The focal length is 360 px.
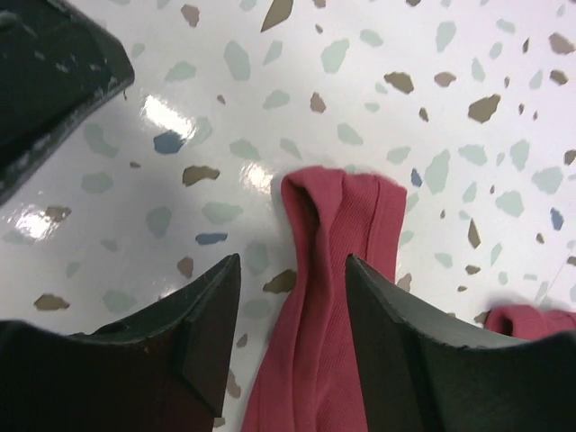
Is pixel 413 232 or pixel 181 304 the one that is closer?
pixel 181 304

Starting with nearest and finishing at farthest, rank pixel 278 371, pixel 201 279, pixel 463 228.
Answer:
pixel 201 279
pixel 278 371
pixel 463 228

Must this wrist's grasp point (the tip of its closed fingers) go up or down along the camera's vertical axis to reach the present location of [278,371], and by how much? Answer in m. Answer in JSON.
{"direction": "down", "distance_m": 0.064}

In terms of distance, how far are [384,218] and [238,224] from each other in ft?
0.264

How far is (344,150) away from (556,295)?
0.593 feet

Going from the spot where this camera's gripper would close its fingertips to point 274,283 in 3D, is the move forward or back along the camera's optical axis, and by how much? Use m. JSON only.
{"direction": "forward", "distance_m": 0.048}

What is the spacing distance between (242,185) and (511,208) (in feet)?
0.565

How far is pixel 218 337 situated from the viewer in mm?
106

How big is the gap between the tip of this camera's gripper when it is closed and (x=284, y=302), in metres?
0.056

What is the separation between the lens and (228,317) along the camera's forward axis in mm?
121

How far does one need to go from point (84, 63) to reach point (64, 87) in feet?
0.034

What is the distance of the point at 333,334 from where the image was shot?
20.0cm

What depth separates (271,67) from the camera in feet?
0.619

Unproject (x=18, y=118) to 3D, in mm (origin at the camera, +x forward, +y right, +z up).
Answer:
(70, -56, 21)

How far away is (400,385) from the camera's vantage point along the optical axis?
7.4 centimetres

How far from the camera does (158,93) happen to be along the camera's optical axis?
17.8cm

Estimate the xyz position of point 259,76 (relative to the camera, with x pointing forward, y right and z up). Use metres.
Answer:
(0.188, -0.019, 0.077)

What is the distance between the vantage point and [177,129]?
0.181 m

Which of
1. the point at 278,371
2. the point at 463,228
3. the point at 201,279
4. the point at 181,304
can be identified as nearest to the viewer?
the point at 181,304

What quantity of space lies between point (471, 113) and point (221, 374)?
20.3 cm

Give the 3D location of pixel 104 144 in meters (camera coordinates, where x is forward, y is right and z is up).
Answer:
(0.174, -0.094, 0.038)

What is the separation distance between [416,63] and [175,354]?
20.4cm

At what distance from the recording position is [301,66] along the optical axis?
0.192 m

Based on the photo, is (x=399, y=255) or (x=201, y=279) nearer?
(x=201, y=279)

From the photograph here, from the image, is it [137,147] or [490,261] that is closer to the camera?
[137,147]

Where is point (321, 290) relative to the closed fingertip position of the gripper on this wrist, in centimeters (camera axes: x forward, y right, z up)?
(3.7, 1.5, -1.8)

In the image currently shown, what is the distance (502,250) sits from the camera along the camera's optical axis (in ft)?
0.746
